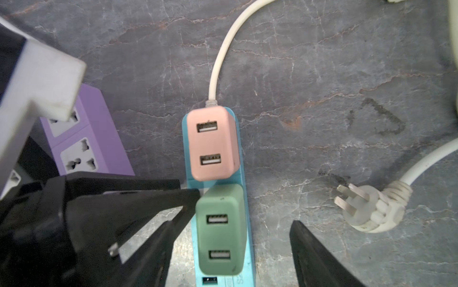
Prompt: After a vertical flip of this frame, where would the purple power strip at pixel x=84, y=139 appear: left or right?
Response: left

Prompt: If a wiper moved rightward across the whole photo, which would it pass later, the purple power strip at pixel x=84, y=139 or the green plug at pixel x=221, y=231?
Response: the green plug

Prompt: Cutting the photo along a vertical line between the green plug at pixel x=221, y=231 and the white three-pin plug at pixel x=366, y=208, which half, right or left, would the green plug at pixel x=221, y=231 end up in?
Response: left

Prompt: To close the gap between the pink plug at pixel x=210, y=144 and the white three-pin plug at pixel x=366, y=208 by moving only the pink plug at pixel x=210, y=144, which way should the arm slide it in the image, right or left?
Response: right

